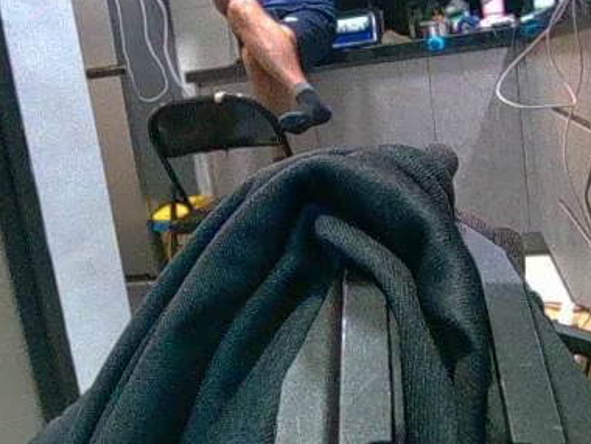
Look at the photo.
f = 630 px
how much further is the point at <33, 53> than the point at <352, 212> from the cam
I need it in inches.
40.2 inches
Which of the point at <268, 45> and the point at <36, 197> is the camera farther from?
the point at <268, 45>
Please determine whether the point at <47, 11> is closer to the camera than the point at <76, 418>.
nope
